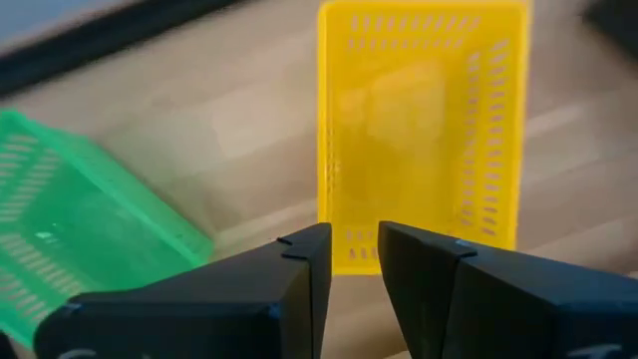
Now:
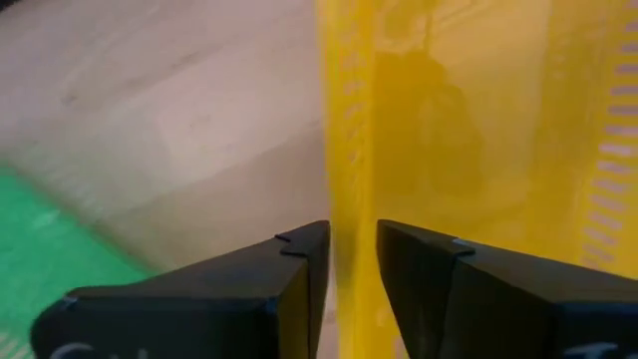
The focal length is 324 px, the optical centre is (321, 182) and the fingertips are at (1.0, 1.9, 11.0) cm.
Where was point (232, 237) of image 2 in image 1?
[251, 200]
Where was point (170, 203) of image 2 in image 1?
[211, 175]
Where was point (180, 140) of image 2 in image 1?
[224, 132]
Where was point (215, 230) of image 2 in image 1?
[240, 194]
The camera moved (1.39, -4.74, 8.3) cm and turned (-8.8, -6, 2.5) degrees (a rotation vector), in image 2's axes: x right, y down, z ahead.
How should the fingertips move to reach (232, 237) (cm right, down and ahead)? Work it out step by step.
In image 1: (251, 200)
Lens distortion: small
With the camera's turn undone = (251, 200) rotated by (8.8, 6, -2.5) degrees = (286, 152)
Parallax in y = 152 - 237 = -85 px
Pixels from centre = 152 - 182 = -30 px
Depth = (focal length * move down - pixels from centre * move ahead) / parallax = (324 * (-4.74) - (-30) * 8.3) / (-85) = (-1535.76 - (-249)) / (-85) = -1286.76 / (-85) = 15.1 cm
Right of the camera = (x - centre x) * depth / focal length = (232 - 321) * 15.1 / 324 = -4.1 cm
Down from the camera = (y - centre y) * depth / focal length = (237 - 182) * 15.1 / 324 = 2.6 cm
Offset = (right, down, depth) - fingertips = (-4.1, 2.6, 15.1) - (1.0, 1.9, 11.0) = (-5.1, 0.7, 4.1) cm
Between the fingers? no
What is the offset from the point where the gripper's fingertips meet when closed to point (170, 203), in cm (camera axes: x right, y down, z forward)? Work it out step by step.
In image 1: (211, 175)
Lens distortion: small
With the camera's turn undone = (211, 175) rotated by (8.8, 6, -2.5) degrees = (245, 130)
Parallax in x = 245 - 170 = 75 px
Pixels from centre = 245 - 321 = -76 px
Depth = (focal length * move right - pixels from centre * move ahead) / parallax = (324 * 1.39 - (-76) * 8.3) / 75 = (450.36 - (-630.8)) / 75 = 1081.16 / 75 = 14.4 cm
Right of the camera = (x - centre x) * depth / focal length = (170 - 321) * 14.4 / 324 = -6.7 cm
Down from the camera = (y - centre y) * depth / focal length = (203 - 182) * 14.4 / 324 = 0.9 cm
Offset = (right, down, depth) - fingertips = (-6.7, 0.9, 14.4) - (1.0, 1.9, 11.0) = (-7.7, -1.0, 3.4) cm
Between the fingers? no
